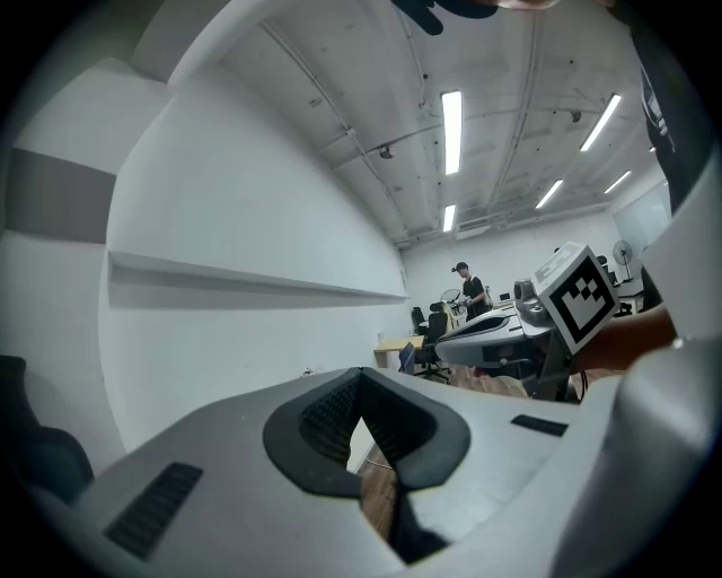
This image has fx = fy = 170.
depth of the surface at column 388, row 376
Tell me briefly. It's roughly 9cm from the lens.
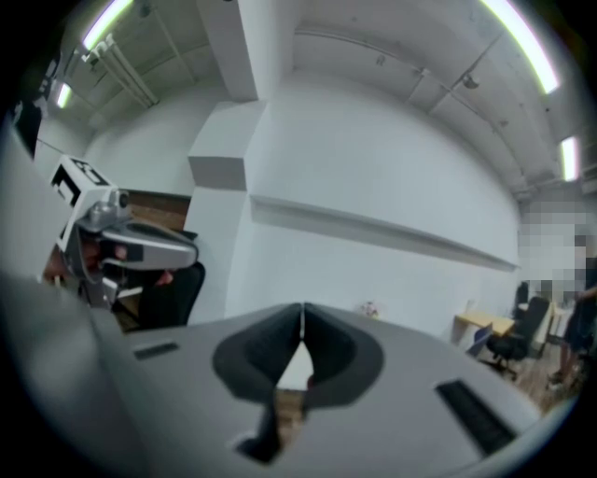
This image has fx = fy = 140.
depth of the surface at column 420, row 286
Tell me briefly. It's roughly 96cm from the lens.
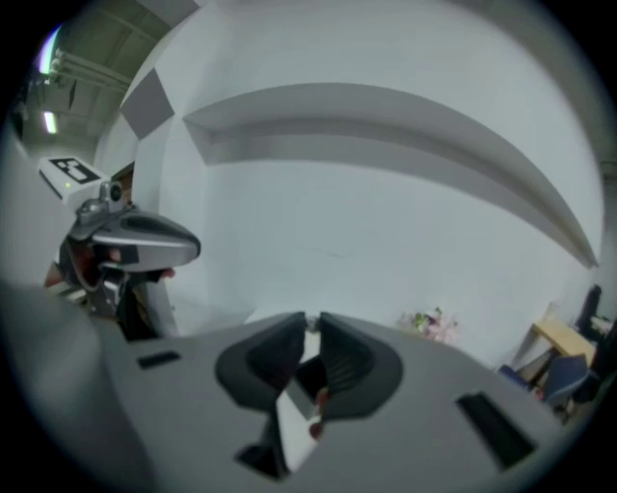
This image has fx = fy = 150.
depth of the surface at column 338, row 270
Tell me briefly. It's roughly 48cm from the lens.
